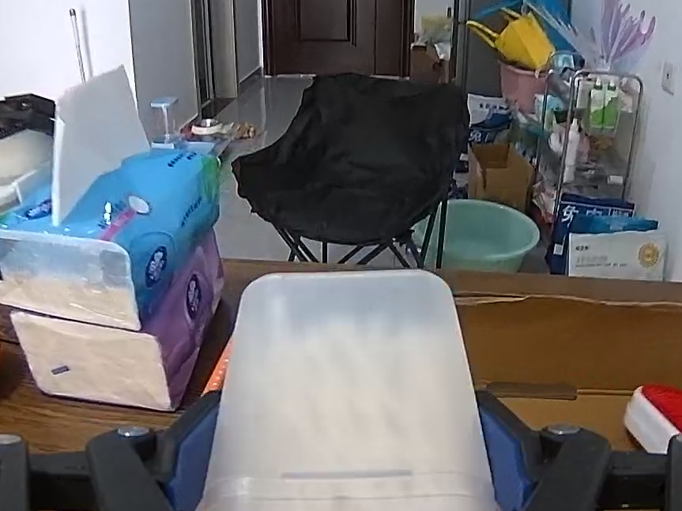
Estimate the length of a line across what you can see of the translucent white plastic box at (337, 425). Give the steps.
True span ≈ 5.0 cm
Edges: (217, 425), (480, 427)
Span in pixels = √((480 - 217)² + (427 - 425)²) = 263 px
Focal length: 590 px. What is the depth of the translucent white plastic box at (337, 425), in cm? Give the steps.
Distance from the camera = focal length × true span / span in pixels = 590 × 5.0 / 263 = 11.2 cm
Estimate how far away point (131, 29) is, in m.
2.37
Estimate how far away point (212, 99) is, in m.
3.61
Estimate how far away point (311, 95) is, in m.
1.62
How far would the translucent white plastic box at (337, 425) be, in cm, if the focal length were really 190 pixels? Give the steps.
Distance from the camera = focal length × true span / span in pixels = 190 × 5.0 / 263 = 3.6 cm
